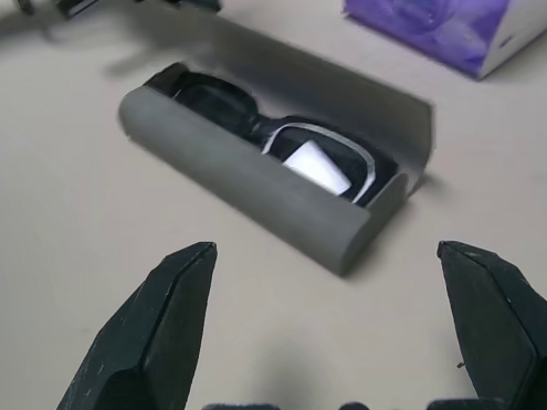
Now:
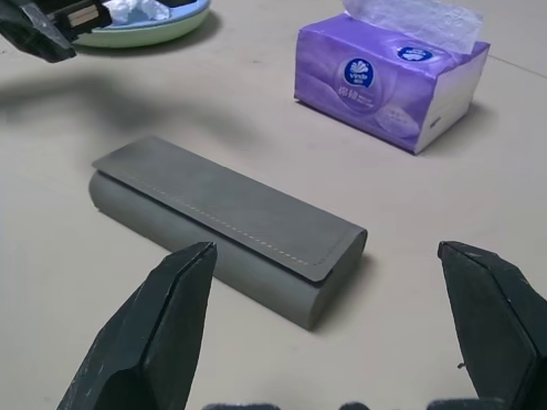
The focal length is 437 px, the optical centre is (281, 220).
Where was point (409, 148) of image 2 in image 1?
[472, 72]
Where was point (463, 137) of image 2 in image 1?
[539, 59]
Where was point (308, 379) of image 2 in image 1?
[335, 328]
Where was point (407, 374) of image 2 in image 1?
[442, 329]
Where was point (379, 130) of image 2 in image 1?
[439, 50]
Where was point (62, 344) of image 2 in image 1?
[91, 277]
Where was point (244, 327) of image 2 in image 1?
[272, 269]
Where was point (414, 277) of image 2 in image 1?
[462, 223]
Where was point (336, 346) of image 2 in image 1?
[368, 295]
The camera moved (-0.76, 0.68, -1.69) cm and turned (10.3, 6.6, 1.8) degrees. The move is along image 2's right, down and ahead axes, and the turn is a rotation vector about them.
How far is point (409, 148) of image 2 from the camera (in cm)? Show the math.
Same point in image 1: (472, 72)
Lens distortion: small
Corrected for the turn = (472, 72) rotated by (-10.3, -6.6, -1.8) degrees = (405, 155)
Shift in y = 155 - 148 = 7 px, too small to triangulate
Depth by eye ≈ 31.6 cm
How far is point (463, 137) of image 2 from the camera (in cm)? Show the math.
Same point in image 1: (539, 59)
Lens distortion: small
Corrected for the turn = (539, 59) rotated by (-10.3, -6.6, -1.8) degrees = (462, 144)
Shift in y = 144 - 137 = 7 px, too small to triangulate
Depth by eye ≈ 34.1 cm
